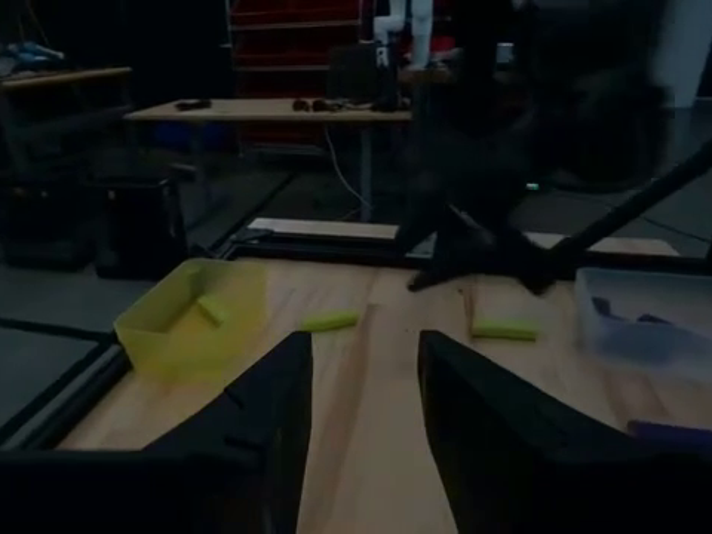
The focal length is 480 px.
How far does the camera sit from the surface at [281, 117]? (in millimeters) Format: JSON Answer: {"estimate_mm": 2678}
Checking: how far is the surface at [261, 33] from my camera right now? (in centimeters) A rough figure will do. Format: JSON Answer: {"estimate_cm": 349}
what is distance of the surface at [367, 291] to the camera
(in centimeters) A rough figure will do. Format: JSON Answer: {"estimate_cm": 72}
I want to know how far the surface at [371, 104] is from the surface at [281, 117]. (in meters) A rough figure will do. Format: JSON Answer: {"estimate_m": 0.52}
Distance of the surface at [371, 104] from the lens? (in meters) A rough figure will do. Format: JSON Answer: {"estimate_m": 2.76}
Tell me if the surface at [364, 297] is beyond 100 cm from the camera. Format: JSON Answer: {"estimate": false}
